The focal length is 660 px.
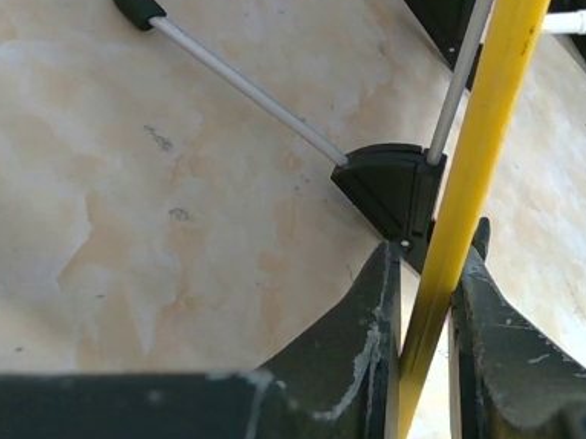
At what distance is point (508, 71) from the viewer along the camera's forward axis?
0.084 meters

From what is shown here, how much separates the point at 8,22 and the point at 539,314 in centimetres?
25.4

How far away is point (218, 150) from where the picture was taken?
0.746ft

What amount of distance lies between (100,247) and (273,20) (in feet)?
0.443

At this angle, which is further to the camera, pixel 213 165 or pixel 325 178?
pixel 325 178

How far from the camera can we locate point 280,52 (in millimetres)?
272

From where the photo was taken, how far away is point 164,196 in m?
0.205

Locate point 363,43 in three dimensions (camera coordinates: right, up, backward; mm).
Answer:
(34, 86, -318)

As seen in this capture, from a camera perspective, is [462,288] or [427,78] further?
[427,78]

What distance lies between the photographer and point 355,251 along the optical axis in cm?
24.9

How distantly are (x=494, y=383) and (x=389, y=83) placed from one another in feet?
0.860

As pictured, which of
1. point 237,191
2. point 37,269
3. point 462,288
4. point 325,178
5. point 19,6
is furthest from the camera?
point 325,178

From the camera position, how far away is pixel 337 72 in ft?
0.961

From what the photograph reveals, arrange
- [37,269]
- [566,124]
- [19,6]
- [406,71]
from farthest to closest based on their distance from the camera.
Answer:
[566,124] → [406,71] → [19,6] → [37,269]

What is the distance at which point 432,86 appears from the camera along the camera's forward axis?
346 millimetres

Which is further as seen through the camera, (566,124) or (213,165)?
(566,124)

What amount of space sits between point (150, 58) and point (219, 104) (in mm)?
27

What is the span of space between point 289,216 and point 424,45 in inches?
6.89

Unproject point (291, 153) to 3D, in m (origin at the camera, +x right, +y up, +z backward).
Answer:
(0.000, 0.025, -0.250)

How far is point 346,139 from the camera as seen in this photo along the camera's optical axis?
275mm

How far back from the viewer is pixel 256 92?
248 millimetres

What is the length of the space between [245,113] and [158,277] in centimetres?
7.6

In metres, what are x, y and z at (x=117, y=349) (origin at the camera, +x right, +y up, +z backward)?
(-0.042, -0.032, -0.177)
